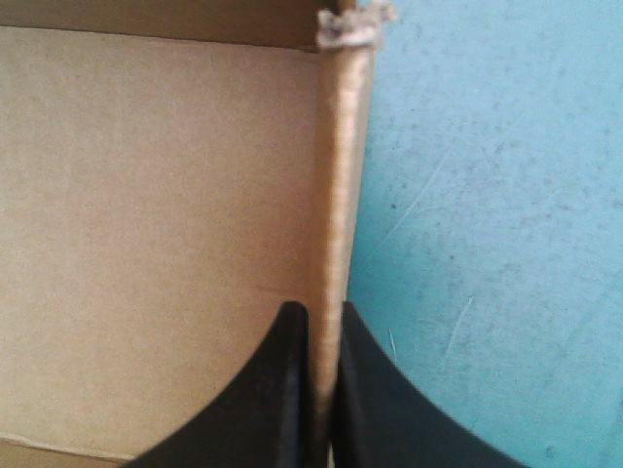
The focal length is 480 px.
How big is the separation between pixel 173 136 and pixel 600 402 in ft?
0.64

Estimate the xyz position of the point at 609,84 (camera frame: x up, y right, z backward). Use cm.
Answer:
(4.8, 11.4, -18.5)

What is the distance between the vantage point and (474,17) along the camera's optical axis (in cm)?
18.8

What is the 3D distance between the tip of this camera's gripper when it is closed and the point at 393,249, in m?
0.08

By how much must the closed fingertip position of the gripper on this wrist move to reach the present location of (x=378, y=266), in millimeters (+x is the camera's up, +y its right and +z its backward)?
(10, 26, -74)

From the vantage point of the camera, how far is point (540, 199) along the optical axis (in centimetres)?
19.0

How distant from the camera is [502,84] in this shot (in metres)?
0.19

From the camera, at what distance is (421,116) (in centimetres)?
19.2

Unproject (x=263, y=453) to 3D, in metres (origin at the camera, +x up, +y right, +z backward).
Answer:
(-0.031, -0.006, -0.061)

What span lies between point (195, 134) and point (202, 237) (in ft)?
0.13

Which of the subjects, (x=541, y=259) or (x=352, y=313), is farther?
(x=541, y=259)

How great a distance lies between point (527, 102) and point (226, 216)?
0.409ft

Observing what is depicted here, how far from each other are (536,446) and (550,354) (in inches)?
1.49

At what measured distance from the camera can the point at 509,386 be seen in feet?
0.64

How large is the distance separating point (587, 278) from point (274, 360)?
0.500ft

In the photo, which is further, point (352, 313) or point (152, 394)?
point (152, 394)

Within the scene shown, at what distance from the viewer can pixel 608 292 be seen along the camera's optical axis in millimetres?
189

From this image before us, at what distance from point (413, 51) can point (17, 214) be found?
0.564 feet

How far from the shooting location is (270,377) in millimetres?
84

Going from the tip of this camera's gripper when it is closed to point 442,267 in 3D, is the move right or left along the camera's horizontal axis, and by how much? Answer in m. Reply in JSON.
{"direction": "right", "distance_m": 0.052}

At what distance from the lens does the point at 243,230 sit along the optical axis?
7.31 inches

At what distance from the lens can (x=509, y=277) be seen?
0.19 meters

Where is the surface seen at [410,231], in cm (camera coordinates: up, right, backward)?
(-0.8, 4.0, -19.4)

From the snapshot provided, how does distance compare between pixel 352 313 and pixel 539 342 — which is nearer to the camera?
pixel 352 313

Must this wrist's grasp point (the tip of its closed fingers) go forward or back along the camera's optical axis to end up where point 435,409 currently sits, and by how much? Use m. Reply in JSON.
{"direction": "back", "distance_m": 0.047}
